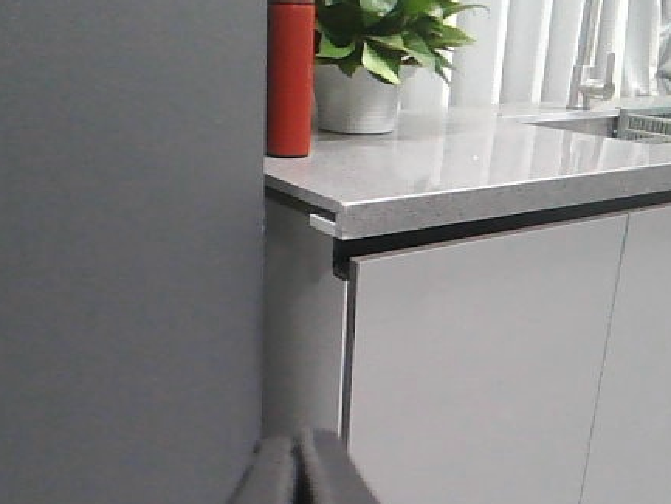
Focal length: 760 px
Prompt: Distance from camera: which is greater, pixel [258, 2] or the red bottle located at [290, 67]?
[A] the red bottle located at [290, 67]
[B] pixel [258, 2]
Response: [A] the red bottle located at [290, 67]

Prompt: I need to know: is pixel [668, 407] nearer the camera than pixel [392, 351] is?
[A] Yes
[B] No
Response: [B] No

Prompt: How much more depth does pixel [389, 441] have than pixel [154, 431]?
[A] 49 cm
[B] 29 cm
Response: [B] 29 cm

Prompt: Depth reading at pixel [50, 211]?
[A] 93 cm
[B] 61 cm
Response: [B] 61 cm

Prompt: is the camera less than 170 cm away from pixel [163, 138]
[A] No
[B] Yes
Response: [B] Yes

